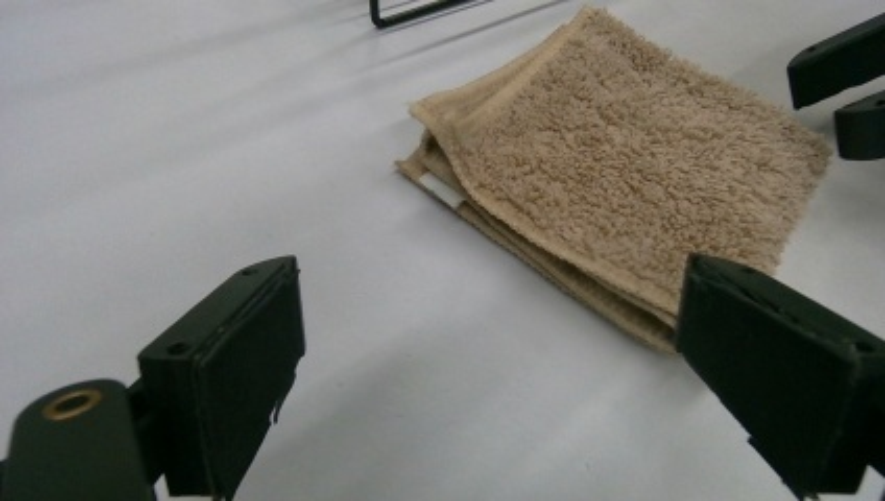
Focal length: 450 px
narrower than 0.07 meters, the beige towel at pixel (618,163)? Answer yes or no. no
